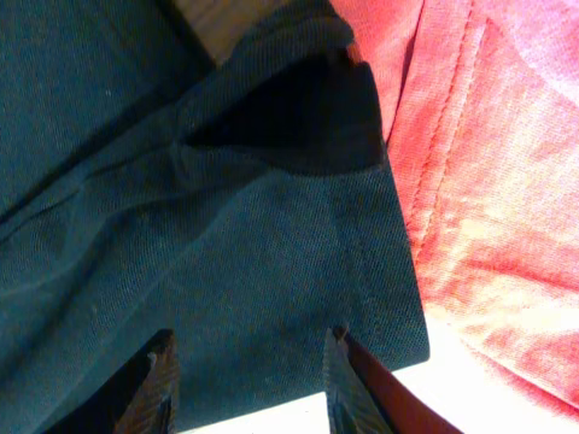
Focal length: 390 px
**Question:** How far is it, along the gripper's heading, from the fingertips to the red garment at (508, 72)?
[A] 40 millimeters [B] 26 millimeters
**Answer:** A

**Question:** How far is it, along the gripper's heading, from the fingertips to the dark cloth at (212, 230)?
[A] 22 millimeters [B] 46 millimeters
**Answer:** B

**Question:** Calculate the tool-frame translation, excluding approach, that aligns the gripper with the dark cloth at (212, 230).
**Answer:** 12 millimeters to the left and 11 millimeters up

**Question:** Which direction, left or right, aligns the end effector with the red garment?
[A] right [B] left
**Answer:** A

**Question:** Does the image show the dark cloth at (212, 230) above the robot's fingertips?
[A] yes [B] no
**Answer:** A

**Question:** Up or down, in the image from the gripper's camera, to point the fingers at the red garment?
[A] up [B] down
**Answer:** A

